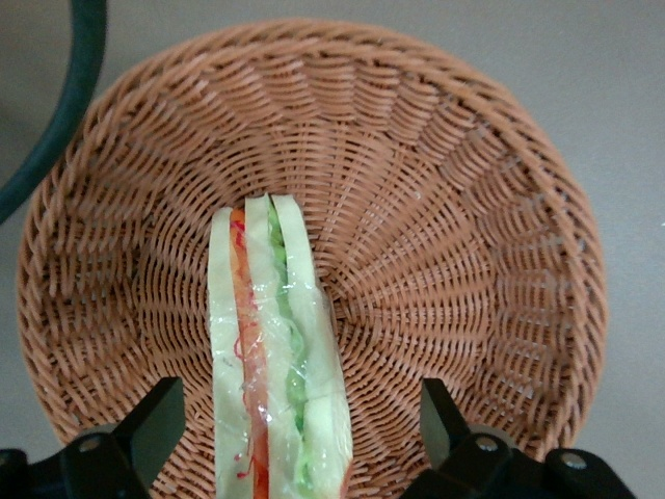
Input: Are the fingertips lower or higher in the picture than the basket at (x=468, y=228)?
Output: The fingertips are lower in the picture.
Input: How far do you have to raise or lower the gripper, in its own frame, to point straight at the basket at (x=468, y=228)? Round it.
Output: It's 6 cm up in the gripper's frame.
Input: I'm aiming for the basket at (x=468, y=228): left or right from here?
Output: Right!
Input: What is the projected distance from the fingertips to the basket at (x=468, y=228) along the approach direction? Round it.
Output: Something like 7 cm.
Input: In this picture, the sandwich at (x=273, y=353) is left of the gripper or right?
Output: It's left for the sandwich at (x=273, y=353).
